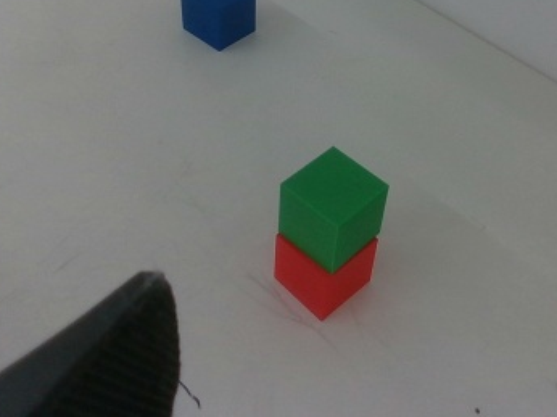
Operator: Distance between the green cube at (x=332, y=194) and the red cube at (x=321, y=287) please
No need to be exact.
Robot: 3 inches.
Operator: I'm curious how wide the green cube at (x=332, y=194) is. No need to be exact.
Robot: 3 inches.
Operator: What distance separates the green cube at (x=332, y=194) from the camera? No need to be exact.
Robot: 18 inches.
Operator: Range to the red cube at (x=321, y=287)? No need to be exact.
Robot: 19 inches.
